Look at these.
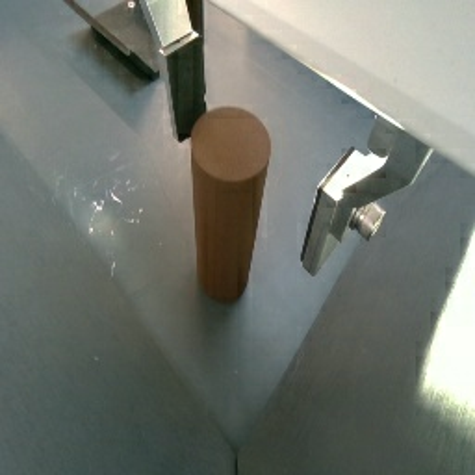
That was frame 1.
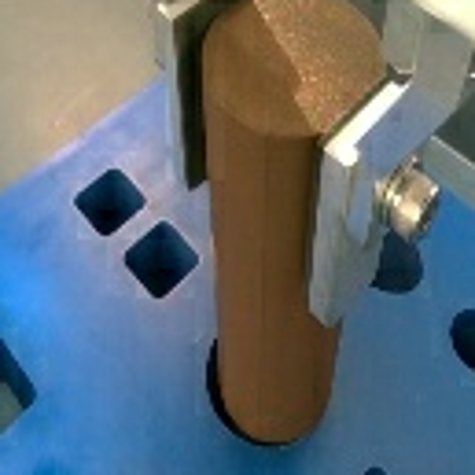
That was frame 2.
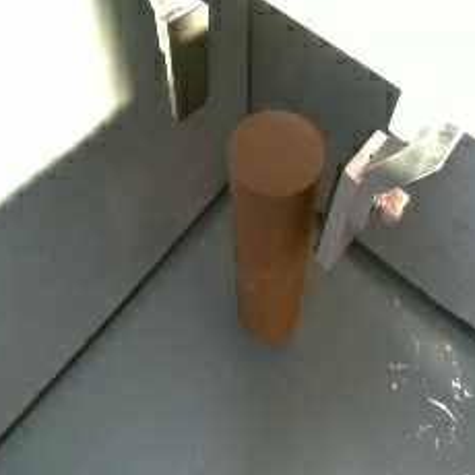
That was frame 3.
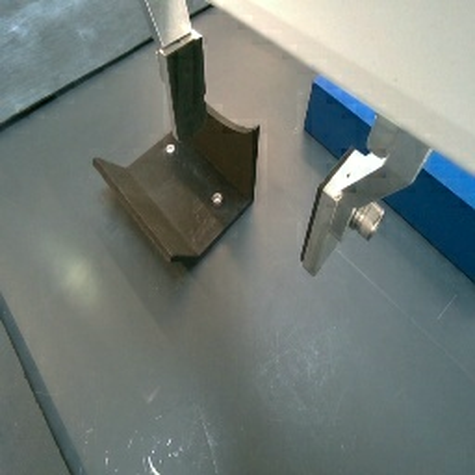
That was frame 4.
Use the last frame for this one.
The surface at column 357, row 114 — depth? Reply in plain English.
Measured from the camera, the surface at column 357, row 114 is 11.4 inches away.
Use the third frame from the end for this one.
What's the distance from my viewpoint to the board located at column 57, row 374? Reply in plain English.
Relative to the camera, the board located at column 57, row 374 sits at a depth of 7.8 inches.
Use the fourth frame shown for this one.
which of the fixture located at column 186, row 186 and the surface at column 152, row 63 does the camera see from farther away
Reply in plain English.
From the camera's viewpoint, the farther of the fixture located at column 186, row 186 and the surface at column 152, row 63 is the surface at column 152, row 63.
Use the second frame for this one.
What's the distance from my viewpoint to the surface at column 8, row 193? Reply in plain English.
The camera depth at the surface at column 8, row 193 is 9.5 inches.
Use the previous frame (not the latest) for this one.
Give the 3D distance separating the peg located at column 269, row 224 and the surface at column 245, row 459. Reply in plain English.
The distance separating the peg located at column 269, row 224 and the surface at column 245, row 459 is roughly 4.0 inches.
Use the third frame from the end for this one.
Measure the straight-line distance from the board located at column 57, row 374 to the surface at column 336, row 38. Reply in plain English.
The straight-line distance between the board located at column 57, row 374 and the surface at column 336, row 38 is 5.1 inches.
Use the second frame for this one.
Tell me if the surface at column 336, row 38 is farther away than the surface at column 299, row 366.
no
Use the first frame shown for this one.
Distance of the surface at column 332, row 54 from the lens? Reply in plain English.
The distance between the lens and the surface at column 332, row 54 is 2.9 inches.
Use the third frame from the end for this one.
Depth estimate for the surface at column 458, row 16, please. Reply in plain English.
From the look of it, the surface at column 458, row 16 is 3.1 inches from the camera.
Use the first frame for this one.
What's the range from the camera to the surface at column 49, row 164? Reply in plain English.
The camera is separated from the surface at column 49, row 164 by 10.3 inches.
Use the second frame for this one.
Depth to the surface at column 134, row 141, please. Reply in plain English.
The distance from the camera to the surface at column 134, row 141 is 10.3 inches.
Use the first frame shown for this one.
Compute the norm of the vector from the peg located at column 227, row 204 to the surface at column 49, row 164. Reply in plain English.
Taking depth into account, the peg located at column 227, row 204 and the surface at column 49, row 164 are 8.1 inches apart.
